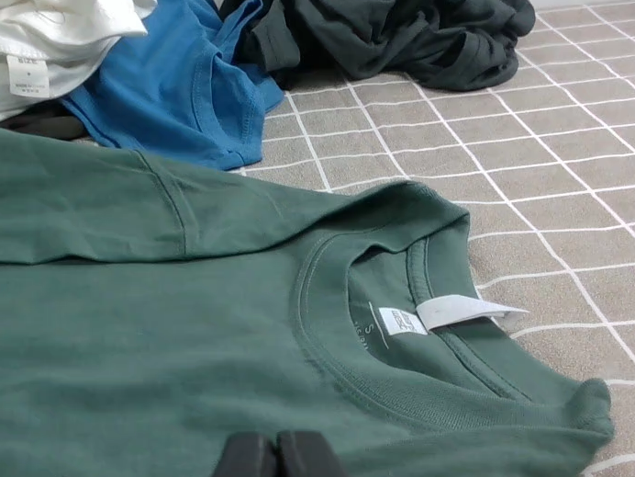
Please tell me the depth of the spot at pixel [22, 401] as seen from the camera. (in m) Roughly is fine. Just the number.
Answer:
0.35
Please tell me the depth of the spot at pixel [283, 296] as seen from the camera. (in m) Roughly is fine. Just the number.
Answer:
0.41
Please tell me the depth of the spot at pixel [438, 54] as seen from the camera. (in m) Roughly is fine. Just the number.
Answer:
0.65
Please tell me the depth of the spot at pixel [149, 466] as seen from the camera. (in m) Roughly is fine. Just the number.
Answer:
0.32
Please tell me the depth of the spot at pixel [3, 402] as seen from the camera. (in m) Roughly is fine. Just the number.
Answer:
0.35
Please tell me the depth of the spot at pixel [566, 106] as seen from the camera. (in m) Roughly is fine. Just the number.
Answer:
0.61
